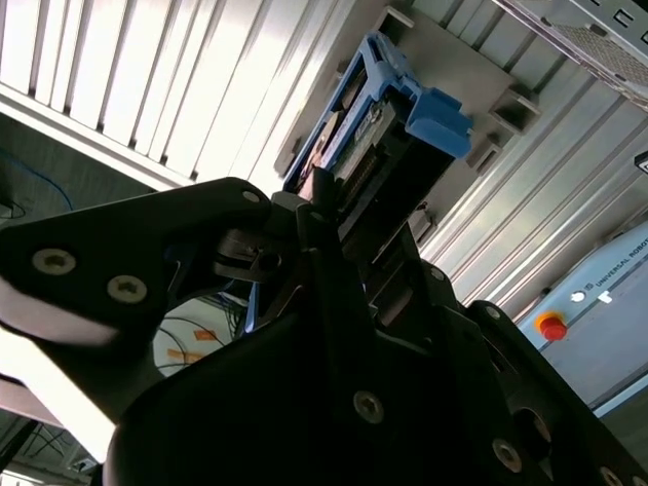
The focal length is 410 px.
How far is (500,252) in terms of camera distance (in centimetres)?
51.7

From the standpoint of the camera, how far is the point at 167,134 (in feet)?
1.542

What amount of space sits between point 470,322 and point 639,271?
510 mm

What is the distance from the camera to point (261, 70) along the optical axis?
0.422 m

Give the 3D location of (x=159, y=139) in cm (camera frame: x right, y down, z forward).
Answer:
(-19.3, -12.2, 47.4)

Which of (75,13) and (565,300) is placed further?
(565,300)

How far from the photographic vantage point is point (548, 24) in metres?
0.315

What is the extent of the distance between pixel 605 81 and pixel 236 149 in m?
0.385

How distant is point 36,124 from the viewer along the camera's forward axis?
475 mm

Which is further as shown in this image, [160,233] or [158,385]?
[160,233]

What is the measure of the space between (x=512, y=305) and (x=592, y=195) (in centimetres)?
17.6

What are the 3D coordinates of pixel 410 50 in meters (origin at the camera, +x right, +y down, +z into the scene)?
(0.085, -0.189, 0.395)

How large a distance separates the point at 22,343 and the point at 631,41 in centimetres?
31.6

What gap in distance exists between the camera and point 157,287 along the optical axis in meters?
0.073

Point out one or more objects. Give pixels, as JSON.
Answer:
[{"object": "disk", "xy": [357, 140]}]

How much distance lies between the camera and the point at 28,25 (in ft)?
1.364

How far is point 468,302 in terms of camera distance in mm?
563

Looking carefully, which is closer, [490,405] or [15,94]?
[490,405]
